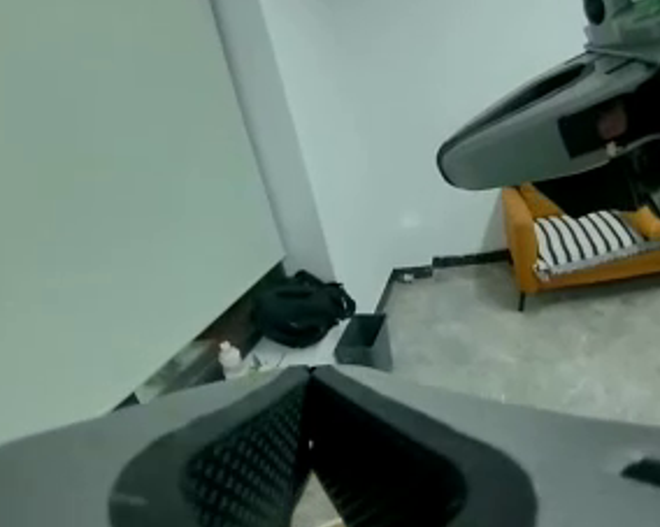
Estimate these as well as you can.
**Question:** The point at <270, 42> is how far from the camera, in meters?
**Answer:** 1.188 m

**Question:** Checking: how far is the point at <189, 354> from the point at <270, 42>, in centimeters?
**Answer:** 134.1 cm

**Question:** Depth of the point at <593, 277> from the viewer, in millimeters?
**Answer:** 1572 mm

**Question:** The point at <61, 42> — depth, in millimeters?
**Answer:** 622 mm

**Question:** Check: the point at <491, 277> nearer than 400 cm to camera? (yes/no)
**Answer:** Yes

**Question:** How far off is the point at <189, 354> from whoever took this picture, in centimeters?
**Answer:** 144.2 cm

